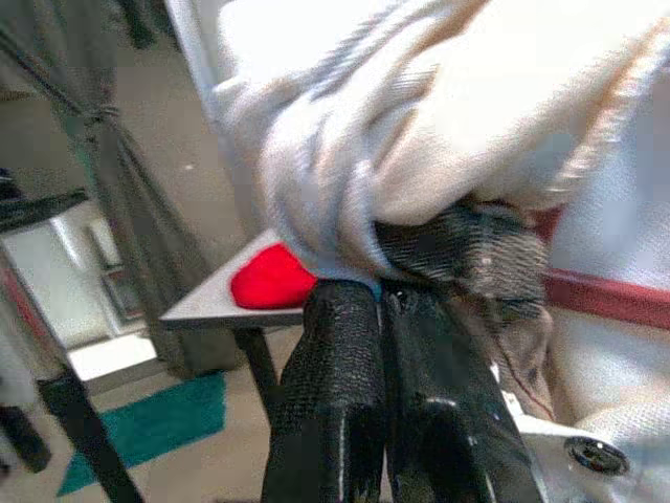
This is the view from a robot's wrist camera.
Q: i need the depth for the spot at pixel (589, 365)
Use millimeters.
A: 87 millimeters, roughly.
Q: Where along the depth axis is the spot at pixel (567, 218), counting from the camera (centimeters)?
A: Maybe 7.9 centimeters.
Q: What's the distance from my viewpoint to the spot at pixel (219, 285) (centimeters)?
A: About 61.7 centimeters from the camera.
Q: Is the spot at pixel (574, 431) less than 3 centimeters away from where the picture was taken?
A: no
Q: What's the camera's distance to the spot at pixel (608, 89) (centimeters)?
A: Maybe 6.0 centimeters.
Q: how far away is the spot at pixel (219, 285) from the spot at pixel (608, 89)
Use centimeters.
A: About 60.2 centimeters, straight-line.
